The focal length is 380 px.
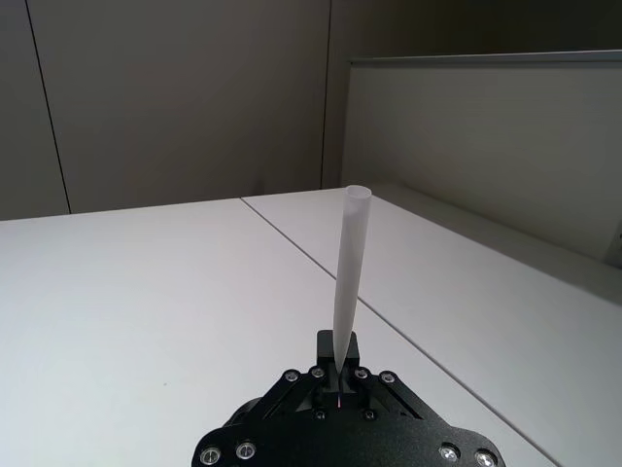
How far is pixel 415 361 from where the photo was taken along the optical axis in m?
0.42

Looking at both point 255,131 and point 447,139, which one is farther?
point 255,131

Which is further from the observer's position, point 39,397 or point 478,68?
point 478,68

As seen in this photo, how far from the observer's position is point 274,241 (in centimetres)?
69.2

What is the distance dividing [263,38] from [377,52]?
44.4 cm

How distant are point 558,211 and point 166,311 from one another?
690mm

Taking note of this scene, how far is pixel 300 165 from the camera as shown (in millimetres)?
1512

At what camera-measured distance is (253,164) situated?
56.04 inches

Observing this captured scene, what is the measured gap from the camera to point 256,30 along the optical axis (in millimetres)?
1236

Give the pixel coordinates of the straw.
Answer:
[348,263]

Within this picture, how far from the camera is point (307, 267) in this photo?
60.5 centimetres

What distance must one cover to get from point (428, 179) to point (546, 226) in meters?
0.33

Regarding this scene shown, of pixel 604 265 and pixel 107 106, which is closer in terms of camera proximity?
pixel 604 265

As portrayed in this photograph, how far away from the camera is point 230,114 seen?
131.2 centimetres

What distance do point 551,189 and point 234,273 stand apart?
593 millimetres

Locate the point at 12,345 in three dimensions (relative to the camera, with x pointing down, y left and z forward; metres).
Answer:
(0.122, 0.329, 0.413)

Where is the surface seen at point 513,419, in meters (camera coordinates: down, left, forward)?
(0.177, -0.191, 0.360)

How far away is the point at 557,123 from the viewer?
2.218 ft
